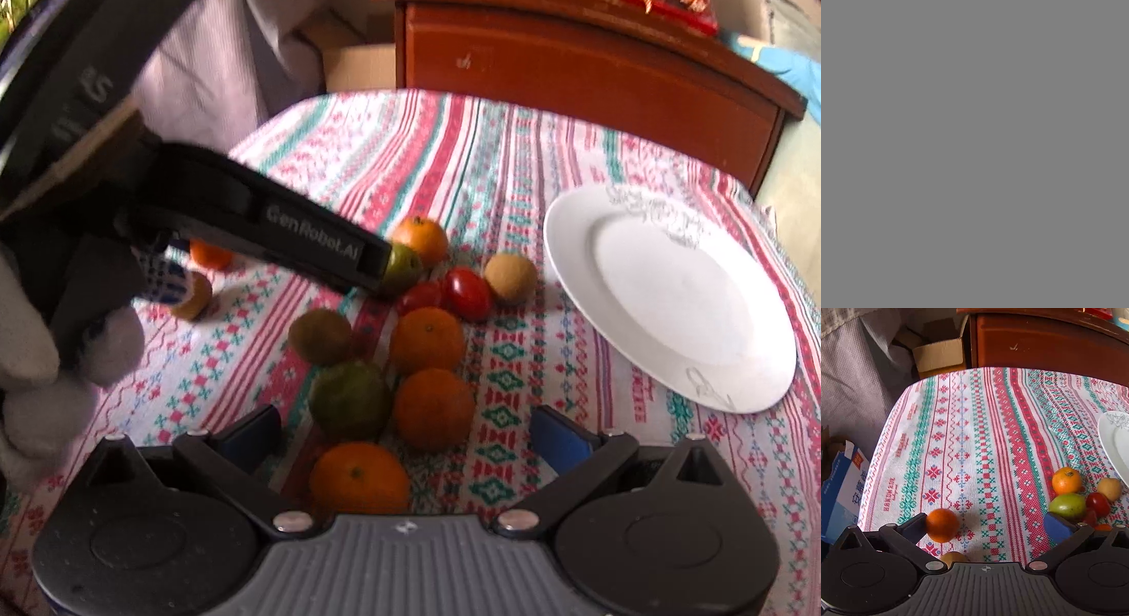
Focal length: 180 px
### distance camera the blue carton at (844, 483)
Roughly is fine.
13 in.

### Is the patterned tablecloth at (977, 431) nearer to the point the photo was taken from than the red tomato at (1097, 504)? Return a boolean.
False

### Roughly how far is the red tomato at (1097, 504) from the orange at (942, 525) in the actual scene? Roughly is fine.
6 in.

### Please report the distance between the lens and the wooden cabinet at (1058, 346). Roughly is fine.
10 in.

